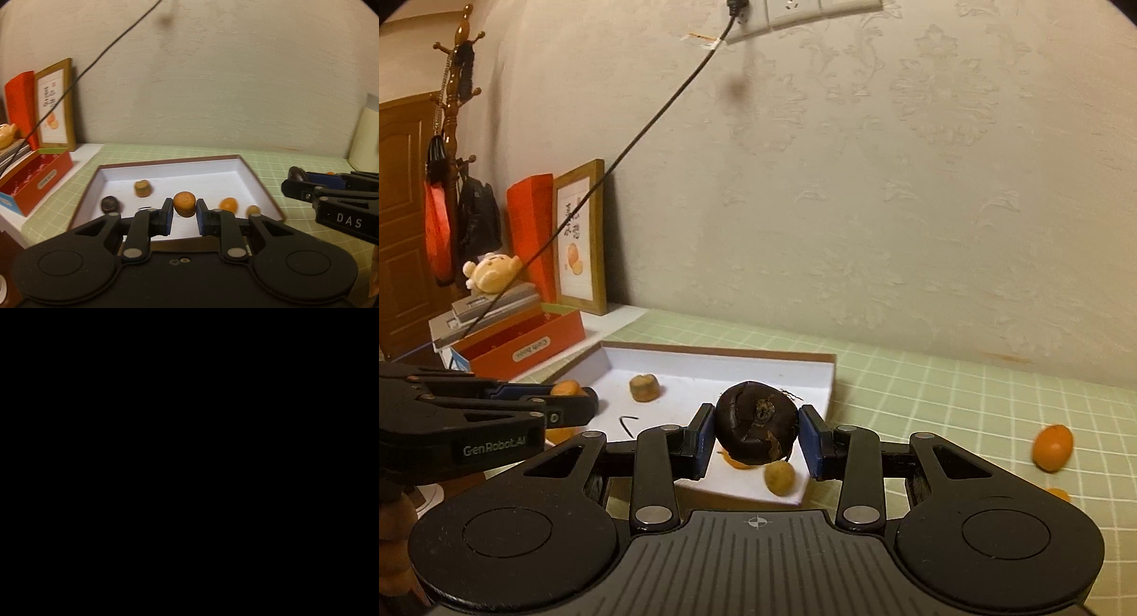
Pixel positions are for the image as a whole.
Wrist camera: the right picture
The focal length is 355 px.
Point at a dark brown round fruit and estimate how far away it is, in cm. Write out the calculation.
Position in the image: (757, 429)
Edges: (742, 462), (768, 385)
Apparent size = √((768 − 742)² + (462 − 385)²) = 81 px
Physical size ≈ 3.2 cm
Depth = focal length × physical size / apparent size = 355 × 3.2 / 81 = 14.0 cm
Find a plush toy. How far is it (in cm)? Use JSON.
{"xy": [493, 273], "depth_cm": 79.0}
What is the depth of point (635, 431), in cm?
35.0
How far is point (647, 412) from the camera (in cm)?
38.3
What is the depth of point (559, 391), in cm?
19.5
